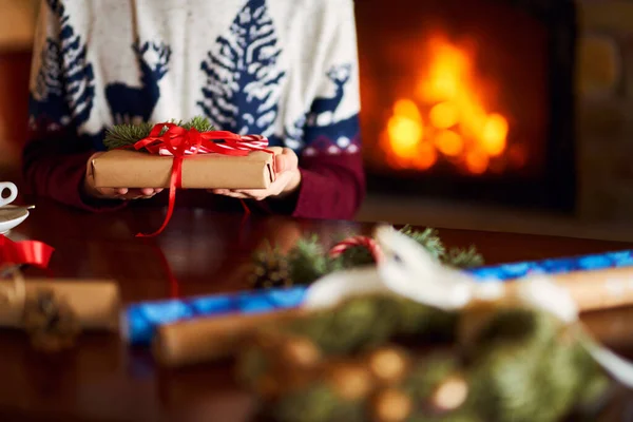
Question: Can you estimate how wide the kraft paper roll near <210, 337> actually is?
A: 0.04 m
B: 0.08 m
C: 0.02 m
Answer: A

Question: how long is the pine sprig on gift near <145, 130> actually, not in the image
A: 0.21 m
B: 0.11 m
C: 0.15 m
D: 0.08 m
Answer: C

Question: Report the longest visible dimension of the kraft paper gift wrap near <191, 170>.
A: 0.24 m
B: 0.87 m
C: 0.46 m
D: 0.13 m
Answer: A

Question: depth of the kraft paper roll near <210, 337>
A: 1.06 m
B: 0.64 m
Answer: A

